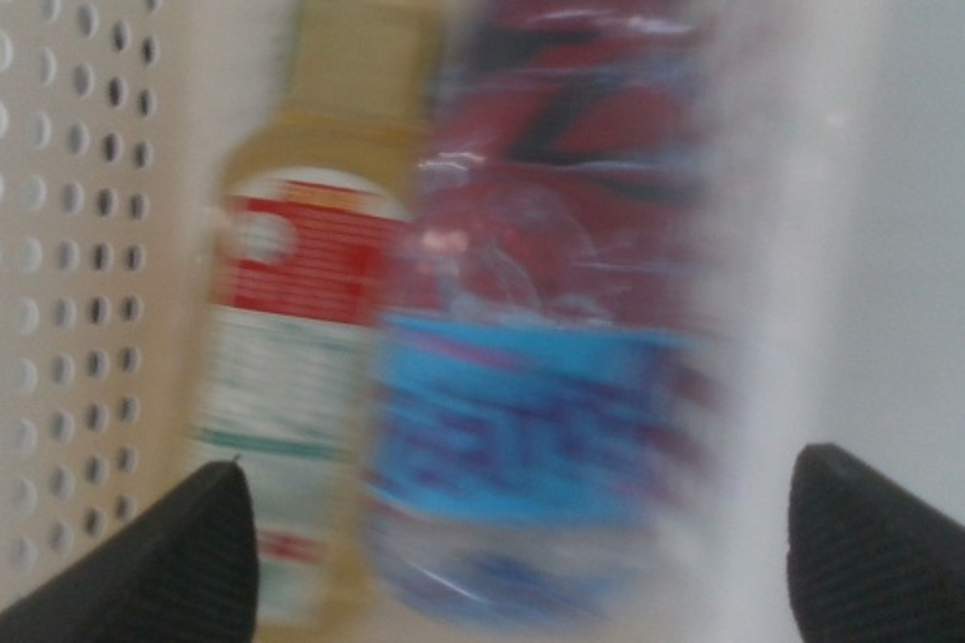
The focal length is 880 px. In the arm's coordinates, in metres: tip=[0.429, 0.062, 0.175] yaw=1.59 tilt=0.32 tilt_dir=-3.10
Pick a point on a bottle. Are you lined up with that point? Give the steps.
Bottle: at (318, 171)
Where the gripper would land: (511, 364)
Gap right in the picture: about -0.050 m
Gap up in the picture: about 0.061 m
Picture right, in the arm's axes = (cos(yaw), sin(yaw)) = (cos(1.59), sin(1.59)) = (-0.019, 1.000)
Picture up, in the arm's axes = (-sin(yaw), cos(yaw)) = (-1.000, -0.019)
Move = gap right * picture right + gap up * picture up = -0.050 * (-0.019, 1.000) + 0.061 * (-1.000, -0.019) = (-0.060, -0.051) m
Target = tip + move = (0.429, 0.062) + (-0.060, -0.051) = (0.369, 0.011) m
Length of the move = sqrt((-0.060)^2 + (-0.051)^2) = 0.079 m
Lined up (within 0.02 m)? 0.079 >= 0.02, so no
